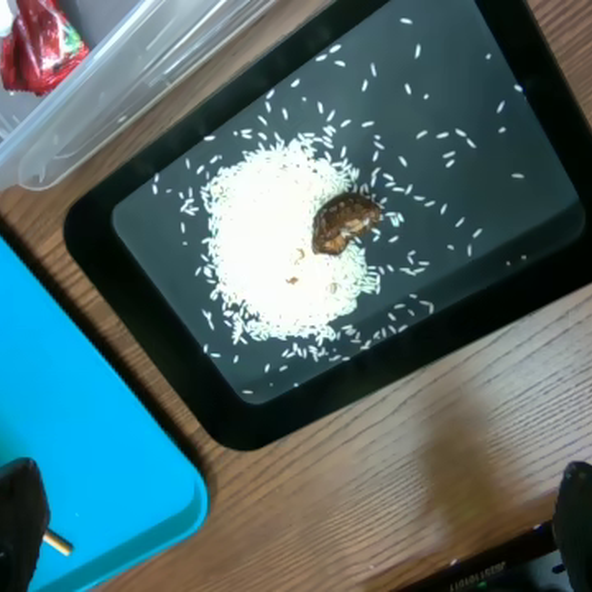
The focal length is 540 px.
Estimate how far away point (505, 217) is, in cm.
30.6
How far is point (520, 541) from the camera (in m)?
0.364
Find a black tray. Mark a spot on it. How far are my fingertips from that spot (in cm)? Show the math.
Where the fingertips would meet: pixel (296, 490), depth ≈ 9.5 cm
Black tray: pixel (530, 186), depth ≈ 29.8 cm
Ahead = object depth − fingertip depth = 29.8 − 9.5 = 20.3 cm
Right of the fingertips ≈ 13.0 cm
Down from the fingertips ≈ -9.5 cm
Total distance = √(ahead² + right² + down²) = √(20.3² + 13.0² + (-9.5)²) = 25.9 cm
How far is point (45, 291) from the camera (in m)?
0.357
